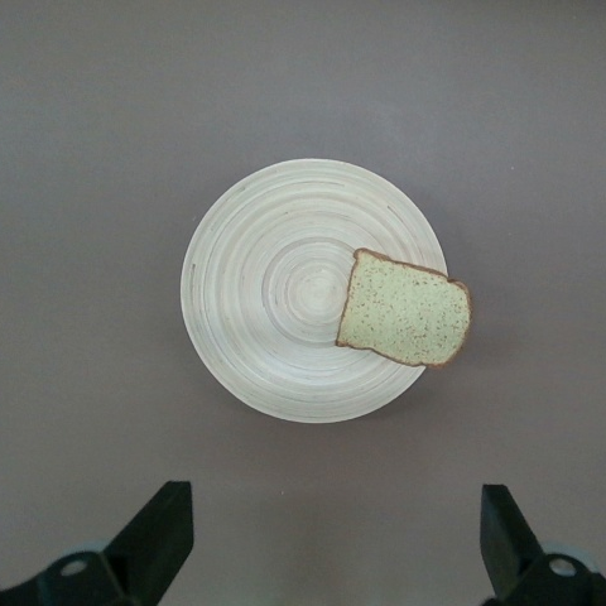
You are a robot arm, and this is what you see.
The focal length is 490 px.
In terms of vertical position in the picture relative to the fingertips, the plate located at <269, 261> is further up.
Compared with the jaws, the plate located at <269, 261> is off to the left.
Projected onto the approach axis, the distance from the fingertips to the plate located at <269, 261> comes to 16.2in.
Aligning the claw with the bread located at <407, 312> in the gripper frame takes 2.0in to the right and 1.0in up.
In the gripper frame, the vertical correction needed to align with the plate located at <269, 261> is 3.2in up.
